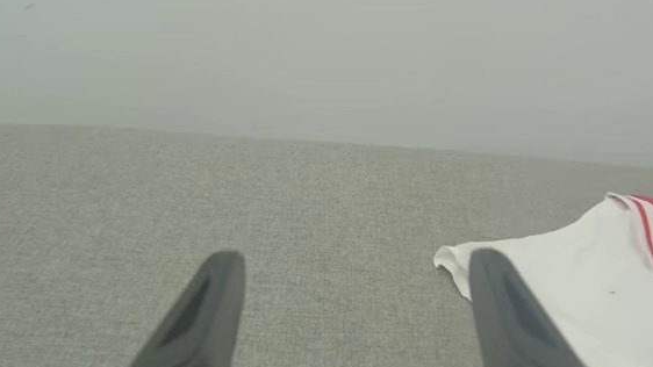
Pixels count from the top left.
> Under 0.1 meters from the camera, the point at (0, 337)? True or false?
False.
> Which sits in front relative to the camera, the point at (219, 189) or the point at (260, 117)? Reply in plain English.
The point at (219, 189) and the point at (260, 117) differ in depth, and the closer of them is the point at (219, 189).
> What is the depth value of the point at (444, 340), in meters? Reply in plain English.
Seen from the camera, the point at (444, 340) lies at a depth of 0.242 meters.
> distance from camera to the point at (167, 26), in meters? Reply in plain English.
Relative to the camera, the point at (167, 26) sits at a depth of 0.571 meters.
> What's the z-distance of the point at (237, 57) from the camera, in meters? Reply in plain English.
The camera is separated from the point at (237, 57) by 0.581 meters.
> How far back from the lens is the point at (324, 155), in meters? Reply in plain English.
The estimated depth of the point at (324, 155) from the camera is 0.422 meters.
